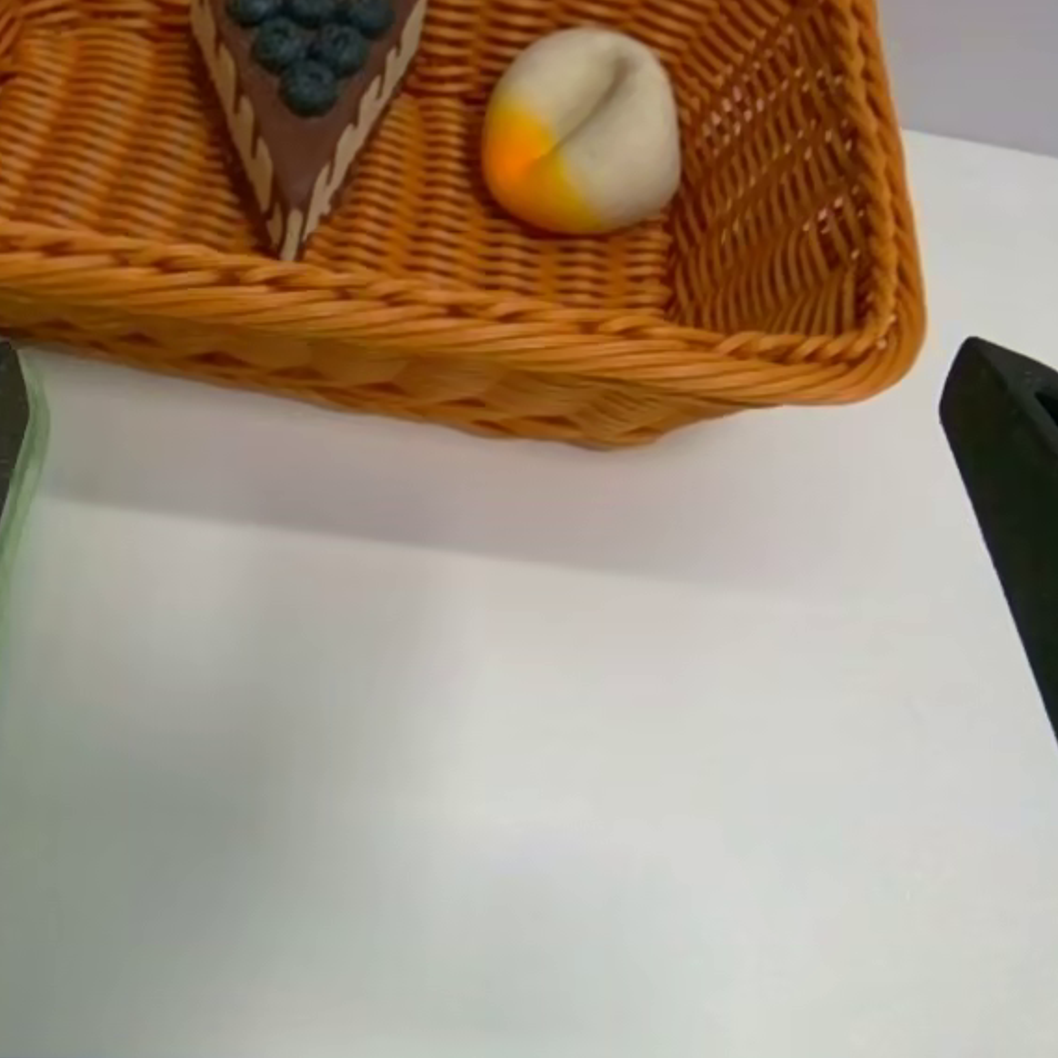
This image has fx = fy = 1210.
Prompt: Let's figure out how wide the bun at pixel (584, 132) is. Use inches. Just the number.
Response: 2.3

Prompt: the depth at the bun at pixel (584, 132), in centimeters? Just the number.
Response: 36.5

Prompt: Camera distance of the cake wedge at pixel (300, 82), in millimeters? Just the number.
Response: 337

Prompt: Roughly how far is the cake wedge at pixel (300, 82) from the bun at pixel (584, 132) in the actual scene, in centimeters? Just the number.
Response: 8.9

